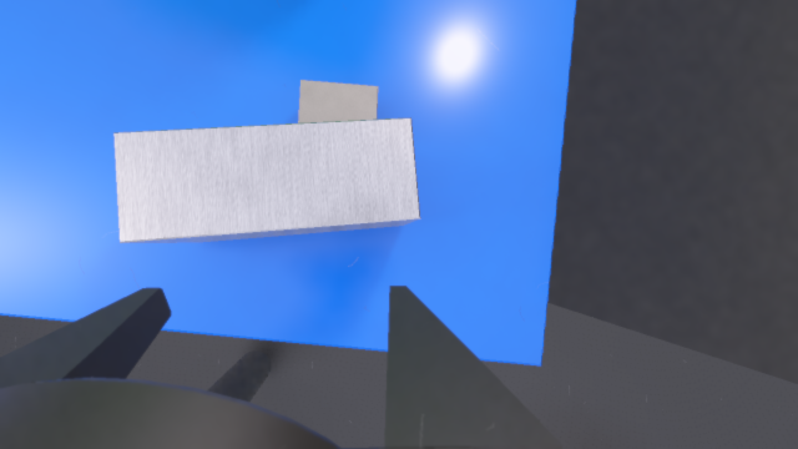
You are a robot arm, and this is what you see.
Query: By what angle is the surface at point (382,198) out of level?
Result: around 0°
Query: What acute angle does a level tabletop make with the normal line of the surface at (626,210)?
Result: around 0°
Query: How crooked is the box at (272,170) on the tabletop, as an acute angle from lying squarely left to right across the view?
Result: around 5°
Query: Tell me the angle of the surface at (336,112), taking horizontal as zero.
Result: around 0°
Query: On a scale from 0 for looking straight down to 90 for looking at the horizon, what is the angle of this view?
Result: around 7°
